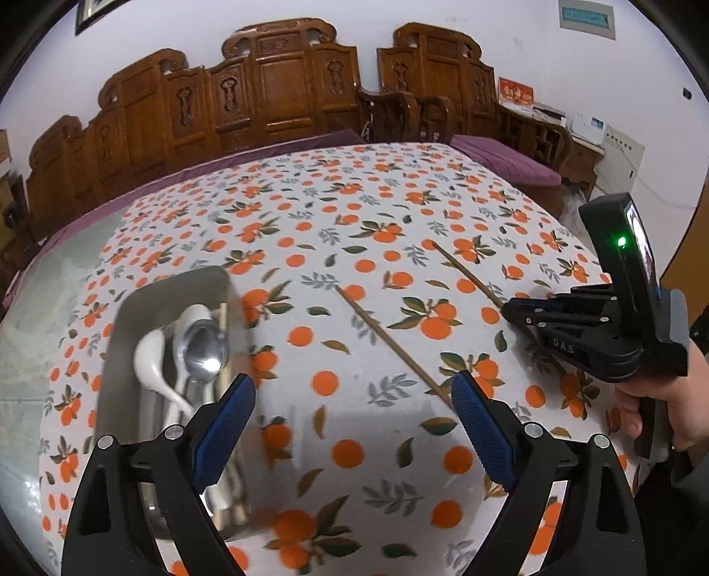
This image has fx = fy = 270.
Please estimate how far the surface at (x=425, y=468) lies from the surface at (x=329, y=86). Measure in inches. Leave out the unit.
Answer:
53
distance from camera to the surface at (x=329, y=86)? Measure in inches. Leave out the unit.
Answer:
37
is the camera less than 10 in away from the surface at (x=287, y=396)
Return a boolean.
Answer:
true
